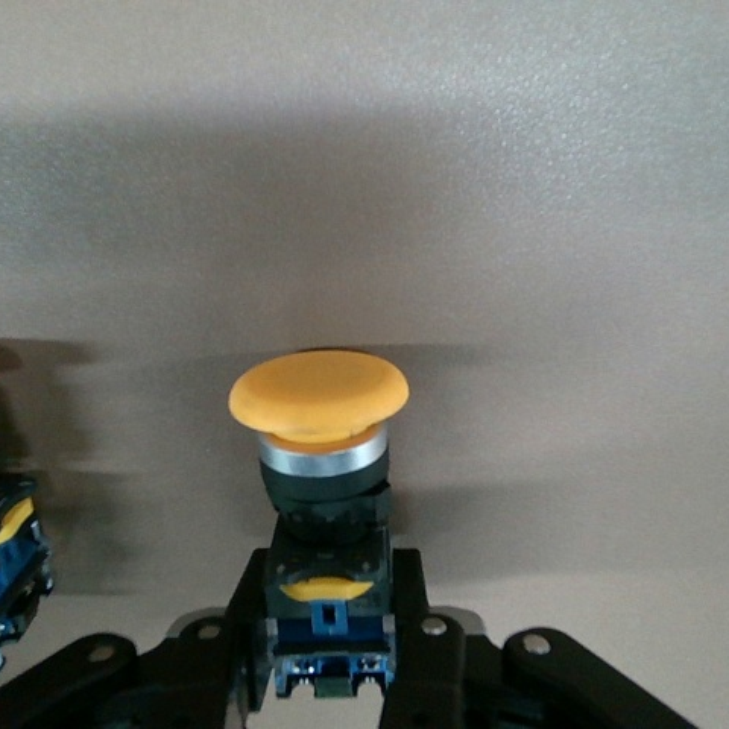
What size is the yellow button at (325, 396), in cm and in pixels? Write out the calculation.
Physical size ≈ 3.9 cm
Endpoints: (230, 396), (407, 396)
Size in pixels = 407 - 230 = 177 px
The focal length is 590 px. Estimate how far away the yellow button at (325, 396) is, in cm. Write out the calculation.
Distance from the camera = focal length × physical size / size in pixels = 590 × 3.9 / 177 = 13.0 cm
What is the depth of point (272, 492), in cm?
13.1
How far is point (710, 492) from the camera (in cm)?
16.0
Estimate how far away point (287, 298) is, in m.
0.143
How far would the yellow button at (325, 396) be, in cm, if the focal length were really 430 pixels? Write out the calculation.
Distance from the camera = focal length × physical size / size in pixels = 430 × 3.9 / 177 = 9.5 cm
